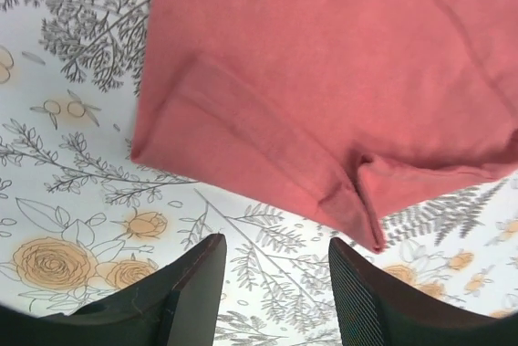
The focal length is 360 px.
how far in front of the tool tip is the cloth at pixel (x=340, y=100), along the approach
6.1 centimeters
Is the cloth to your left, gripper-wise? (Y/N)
N
